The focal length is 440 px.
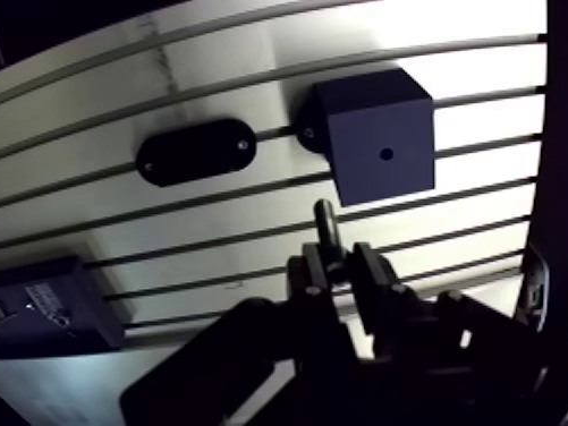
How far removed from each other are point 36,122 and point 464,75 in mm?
373

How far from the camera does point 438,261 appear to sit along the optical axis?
0.46 metres

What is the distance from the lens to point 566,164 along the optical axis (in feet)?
4.98

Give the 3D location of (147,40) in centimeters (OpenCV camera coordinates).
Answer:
(-10.5, -13.6, 31.0)

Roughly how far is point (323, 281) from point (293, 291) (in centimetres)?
1.1

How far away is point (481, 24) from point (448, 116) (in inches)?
3.47

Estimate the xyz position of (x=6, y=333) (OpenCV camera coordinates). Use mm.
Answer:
(-369, 162, 479)

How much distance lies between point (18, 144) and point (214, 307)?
27.2cm

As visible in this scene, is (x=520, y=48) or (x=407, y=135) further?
(x=520, y=48)

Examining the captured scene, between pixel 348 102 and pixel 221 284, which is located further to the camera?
pixel 221 284

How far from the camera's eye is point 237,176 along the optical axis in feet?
1.25

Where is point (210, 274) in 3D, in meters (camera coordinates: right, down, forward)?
(-0.076, 0.064, 0.445)

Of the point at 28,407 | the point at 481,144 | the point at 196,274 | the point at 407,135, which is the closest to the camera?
the point at 407,135

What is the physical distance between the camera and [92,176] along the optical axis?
0.38 m

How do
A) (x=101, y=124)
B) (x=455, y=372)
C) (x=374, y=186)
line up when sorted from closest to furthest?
(x=455, y=372), (x=374, y=186), (x=101, y=124)

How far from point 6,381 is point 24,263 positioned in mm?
276

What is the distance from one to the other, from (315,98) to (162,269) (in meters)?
0.24

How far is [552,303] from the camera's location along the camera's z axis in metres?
2.00

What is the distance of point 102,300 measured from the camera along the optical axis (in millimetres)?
450

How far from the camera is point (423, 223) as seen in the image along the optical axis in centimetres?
42.4

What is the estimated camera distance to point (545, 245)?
1755 millimetres

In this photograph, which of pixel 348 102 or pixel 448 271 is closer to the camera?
pixel 348 102

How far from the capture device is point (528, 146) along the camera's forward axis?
1.248 feet
